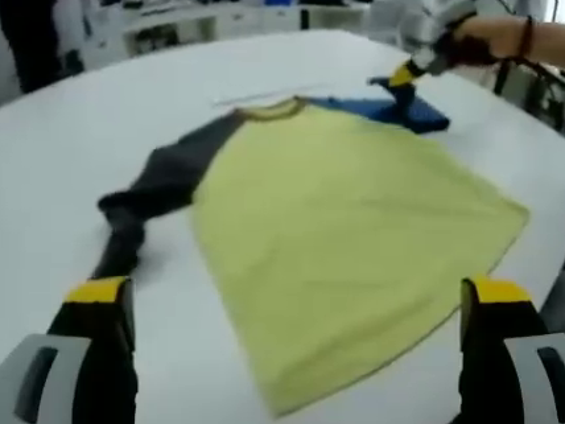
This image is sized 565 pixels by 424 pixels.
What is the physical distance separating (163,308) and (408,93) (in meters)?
0.427

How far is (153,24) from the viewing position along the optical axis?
1693mm

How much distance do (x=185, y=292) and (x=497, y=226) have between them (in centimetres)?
34.7

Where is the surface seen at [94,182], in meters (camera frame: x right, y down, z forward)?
(-0.269, -0.030, 0.335)

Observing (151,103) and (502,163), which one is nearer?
(502,163)

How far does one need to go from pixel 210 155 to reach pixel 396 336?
1.029ft

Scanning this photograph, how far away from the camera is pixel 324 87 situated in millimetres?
553

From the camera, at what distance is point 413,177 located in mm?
334

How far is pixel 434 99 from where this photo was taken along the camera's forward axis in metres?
0.529

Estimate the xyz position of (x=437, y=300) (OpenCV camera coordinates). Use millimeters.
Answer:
(136, 85, 216)

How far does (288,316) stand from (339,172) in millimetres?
195

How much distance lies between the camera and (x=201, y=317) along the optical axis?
21.7cm

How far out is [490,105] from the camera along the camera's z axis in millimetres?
530

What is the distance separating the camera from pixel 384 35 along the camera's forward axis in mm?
2184

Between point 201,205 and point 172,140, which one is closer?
point 201,205

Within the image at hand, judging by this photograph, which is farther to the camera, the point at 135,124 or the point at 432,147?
the point at 135,124

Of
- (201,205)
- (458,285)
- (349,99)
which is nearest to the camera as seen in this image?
(458,285)

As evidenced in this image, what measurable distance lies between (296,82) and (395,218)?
0.418 meters

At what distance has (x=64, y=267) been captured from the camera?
236 millimetres

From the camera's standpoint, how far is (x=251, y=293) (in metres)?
0.234

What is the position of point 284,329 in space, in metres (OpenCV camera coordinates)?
(0.001, 0.094, 0.210)

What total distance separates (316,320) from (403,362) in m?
0.080

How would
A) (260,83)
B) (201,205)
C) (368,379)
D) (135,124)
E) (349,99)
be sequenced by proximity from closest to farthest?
(368,379), (201,205), (135,124), (349,99), (260,83)
